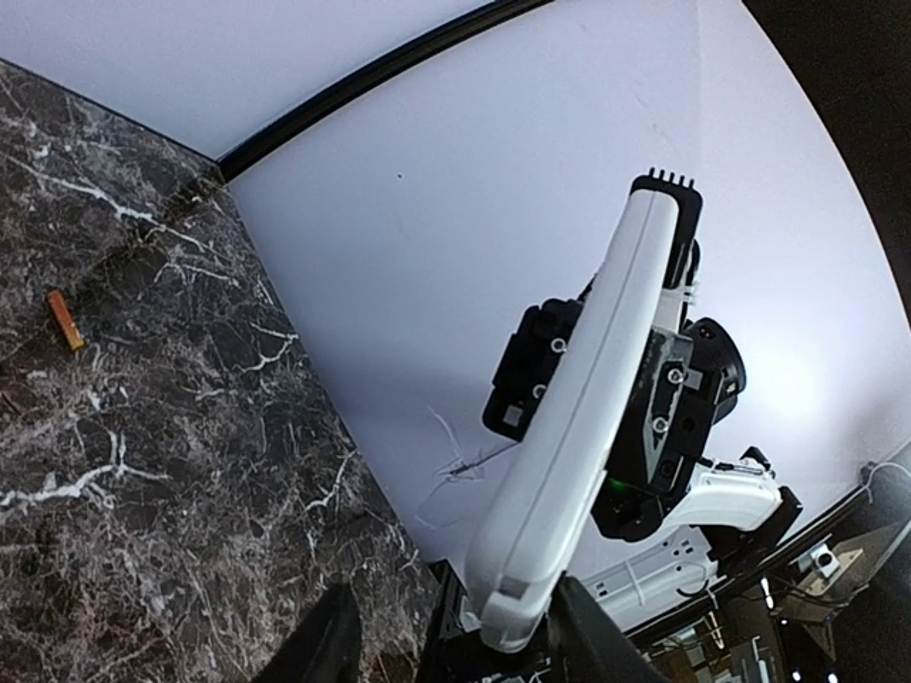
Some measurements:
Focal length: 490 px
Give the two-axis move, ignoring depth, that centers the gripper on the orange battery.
left by 10.4 in, up by 0.4 in
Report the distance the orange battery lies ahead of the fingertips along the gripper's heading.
7.1 in
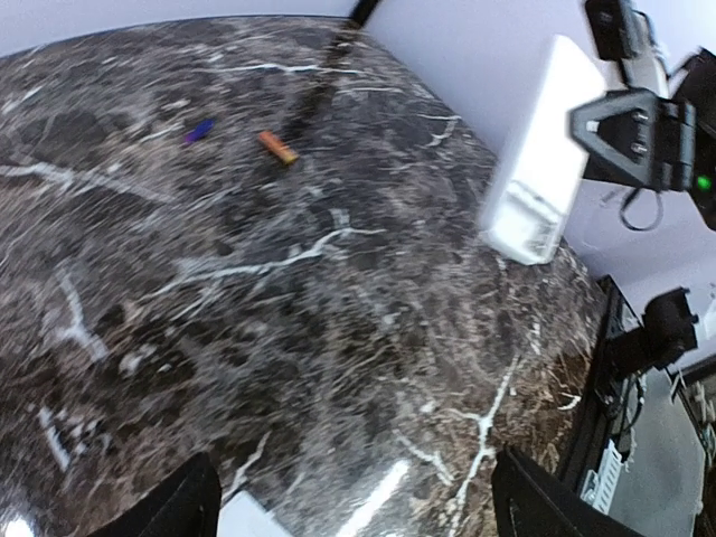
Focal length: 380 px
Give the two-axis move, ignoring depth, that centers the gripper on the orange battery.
left by 3.3 in, up by 2.4 in
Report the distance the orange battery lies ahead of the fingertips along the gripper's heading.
12.2 in
